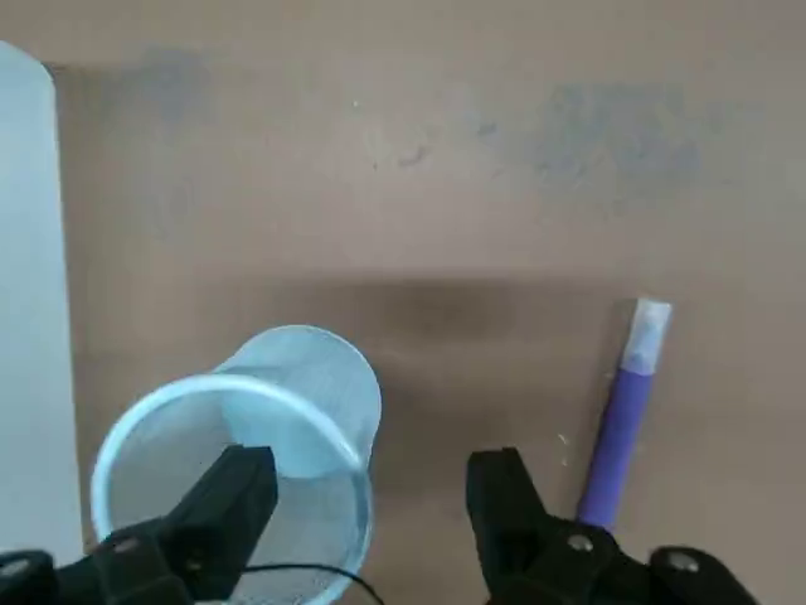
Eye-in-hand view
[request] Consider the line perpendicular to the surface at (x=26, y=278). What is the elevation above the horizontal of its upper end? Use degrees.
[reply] Around 24°
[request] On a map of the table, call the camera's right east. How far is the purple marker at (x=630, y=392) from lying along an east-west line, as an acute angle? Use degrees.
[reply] Around 79°
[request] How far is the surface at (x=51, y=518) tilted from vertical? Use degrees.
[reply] Around 5°
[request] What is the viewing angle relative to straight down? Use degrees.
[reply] Around 9°
